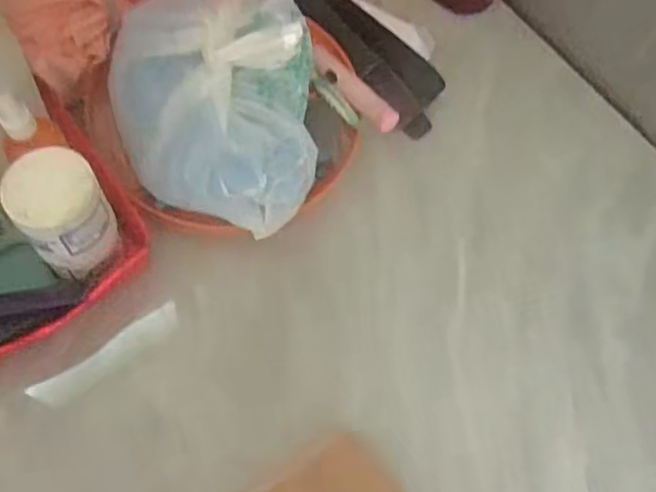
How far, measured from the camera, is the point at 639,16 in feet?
2.475

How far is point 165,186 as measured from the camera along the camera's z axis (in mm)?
639

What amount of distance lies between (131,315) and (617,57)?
60.9 cm

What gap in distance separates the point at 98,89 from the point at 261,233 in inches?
9.64

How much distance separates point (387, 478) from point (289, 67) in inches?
15.81

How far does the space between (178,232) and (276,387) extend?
181mm

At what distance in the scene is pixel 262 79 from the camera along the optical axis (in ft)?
2.135

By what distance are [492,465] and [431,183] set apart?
0.291 meters

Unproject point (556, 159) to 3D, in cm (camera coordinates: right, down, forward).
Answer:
(25.3, -9.8, 78.1)

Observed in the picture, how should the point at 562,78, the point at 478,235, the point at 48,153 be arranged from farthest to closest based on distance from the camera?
the point at 562,78, the point at 478,235, the point at 48,153

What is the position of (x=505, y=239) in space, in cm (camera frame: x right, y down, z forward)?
(18.5, -0.7, 73.3)

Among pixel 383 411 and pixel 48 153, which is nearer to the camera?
pixel 48 153

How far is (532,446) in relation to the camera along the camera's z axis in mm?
661

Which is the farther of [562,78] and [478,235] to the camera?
[562,78]

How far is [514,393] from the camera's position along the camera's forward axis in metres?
0.681

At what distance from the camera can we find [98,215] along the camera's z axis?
58.5 cm

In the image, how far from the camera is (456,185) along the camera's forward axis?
75.3cm

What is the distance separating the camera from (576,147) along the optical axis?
0.789 m

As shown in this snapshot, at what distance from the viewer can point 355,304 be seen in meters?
0.680

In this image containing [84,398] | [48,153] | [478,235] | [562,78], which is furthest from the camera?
[562,78]

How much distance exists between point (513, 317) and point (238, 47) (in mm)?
381

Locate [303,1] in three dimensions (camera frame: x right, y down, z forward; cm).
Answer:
(-2.9, -28.4, 78.1)

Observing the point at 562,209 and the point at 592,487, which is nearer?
the point at 592,487
